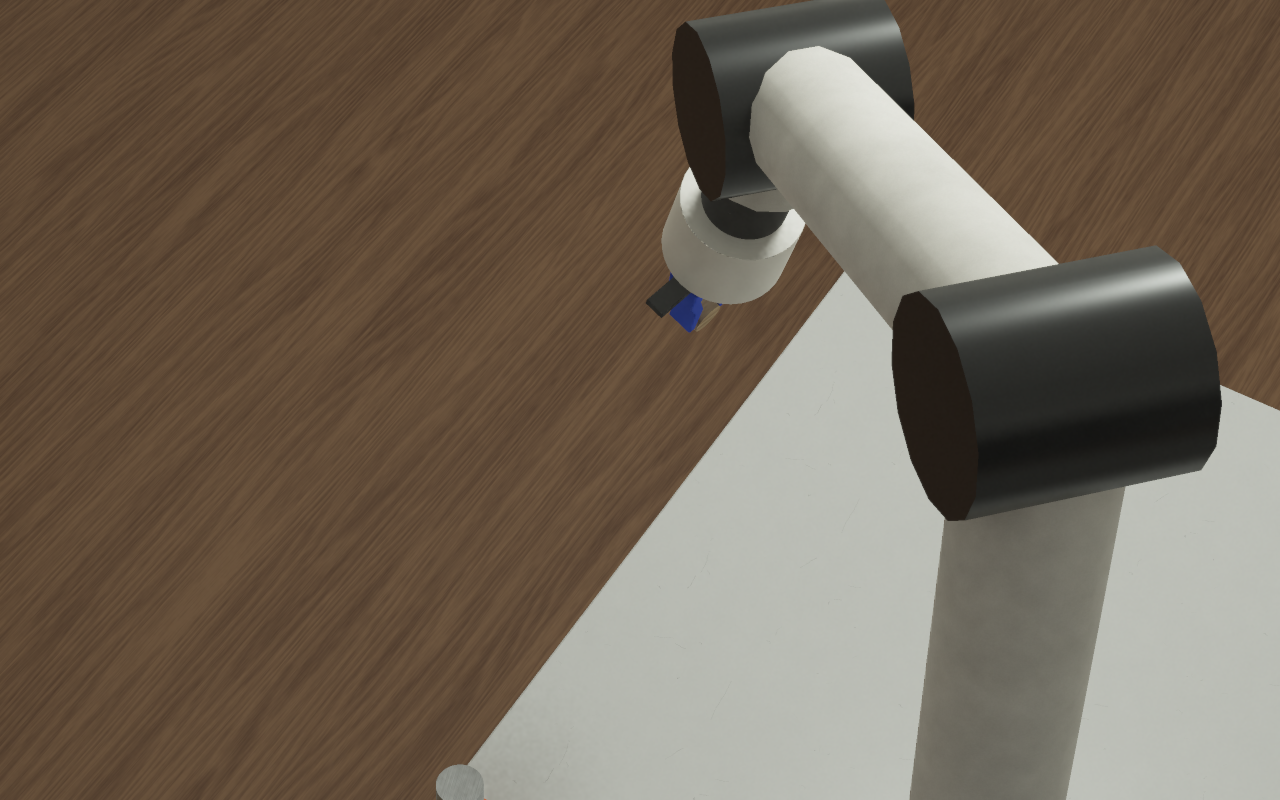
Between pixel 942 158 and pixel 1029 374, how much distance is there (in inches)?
9.83

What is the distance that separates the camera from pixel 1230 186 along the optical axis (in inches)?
137.18

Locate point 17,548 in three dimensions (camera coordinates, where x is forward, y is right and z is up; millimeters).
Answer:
(3025, -702, -167)

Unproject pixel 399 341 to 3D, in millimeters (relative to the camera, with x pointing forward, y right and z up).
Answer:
(3253, -292, 71)

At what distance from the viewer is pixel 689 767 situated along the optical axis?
204.7 centimetres

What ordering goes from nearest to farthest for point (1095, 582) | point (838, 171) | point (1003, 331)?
point (1003, 331) → point (1095, 582) → point (838, 171)

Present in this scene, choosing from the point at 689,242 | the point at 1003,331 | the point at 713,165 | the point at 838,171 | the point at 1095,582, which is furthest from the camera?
the point at 689,242

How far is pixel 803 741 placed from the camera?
206.6cm

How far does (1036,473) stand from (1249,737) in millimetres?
976

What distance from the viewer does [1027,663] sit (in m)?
1.299

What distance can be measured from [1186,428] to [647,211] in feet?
7.377

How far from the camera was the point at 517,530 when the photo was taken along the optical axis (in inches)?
120.78

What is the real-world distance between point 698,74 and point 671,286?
218mm

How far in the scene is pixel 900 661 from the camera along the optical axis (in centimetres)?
211.9

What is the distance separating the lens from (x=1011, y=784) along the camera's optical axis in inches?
53.69

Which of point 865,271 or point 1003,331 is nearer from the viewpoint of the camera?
point 1003,331

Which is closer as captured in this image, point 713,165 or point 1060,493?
point 1060,493

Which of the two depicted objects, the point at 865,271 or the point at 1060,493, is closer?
the point at 1060,493

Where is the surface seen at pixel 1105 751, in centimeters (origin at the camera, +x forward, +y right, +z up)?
(207.0, 35.9, -27.1)

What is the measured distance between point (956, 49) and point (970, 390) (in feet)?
8.333

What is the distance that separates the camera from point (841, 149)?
1421 mm

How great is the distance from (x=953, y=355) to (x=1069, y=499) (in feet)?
0.327

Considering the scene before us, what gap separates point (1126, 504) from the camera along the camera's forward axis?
223.3cm
